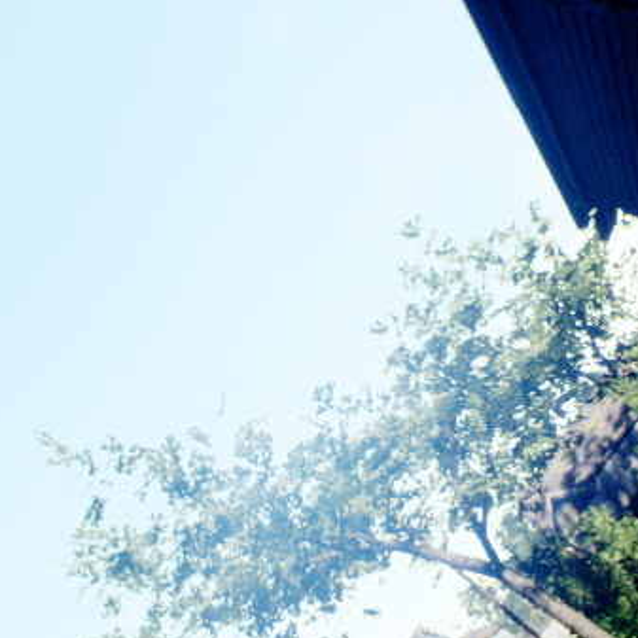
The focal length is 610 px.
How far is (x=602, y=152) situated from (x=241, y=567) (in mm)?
15062

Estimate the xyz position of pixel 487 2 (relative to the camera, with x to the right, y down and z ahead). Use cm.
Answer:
(173, -321, 685)

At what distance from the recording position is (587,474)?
4743 centimetres

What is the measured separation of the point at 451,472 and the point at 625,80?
39.9ft

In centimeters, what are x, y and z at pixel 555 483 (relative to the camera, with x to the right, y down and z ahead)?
(1974, 1409, 5035)

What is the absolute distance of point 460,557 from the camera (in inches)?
619

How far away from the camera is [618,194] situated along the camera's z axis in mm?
11043

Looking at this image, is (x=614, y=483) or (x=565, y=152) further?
(x=614, y=483)

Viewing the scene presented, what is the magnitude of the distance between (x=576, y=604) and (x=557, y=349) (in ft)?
35.4

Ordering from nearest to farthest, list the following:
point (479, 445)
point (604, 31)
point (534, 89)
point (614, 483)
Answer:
1. point (604, 31)
2. point (534, 89)
3. point (479, 445)
4. point (614, 483)

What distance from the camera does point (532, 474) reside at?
14615mm

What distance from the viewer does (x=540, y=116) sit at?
29.5 ft

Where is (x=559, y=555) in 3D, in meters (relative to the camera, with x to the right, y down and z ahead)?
(8.47, 8.46, 20.93)

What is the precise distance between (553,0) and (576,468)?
160 ft

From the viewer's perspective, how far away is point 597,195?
1175 centimetres

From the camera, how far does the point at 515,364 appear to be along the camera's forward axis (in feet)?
51.9

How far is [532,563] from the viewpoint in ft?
72.9

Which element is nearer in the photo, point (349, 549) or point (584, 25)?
point (584, 25)

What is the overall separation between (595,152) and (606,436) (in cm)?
4404

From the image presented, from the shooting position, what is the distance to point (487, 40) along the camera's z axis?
7.27 metres

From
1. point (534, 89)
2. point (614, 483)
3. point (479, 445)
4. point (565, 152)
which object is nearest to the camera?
point (534, 89)

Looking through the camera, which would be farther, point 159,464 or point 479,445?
point 479,445

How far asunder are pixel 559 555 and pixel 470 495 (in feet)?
28.2
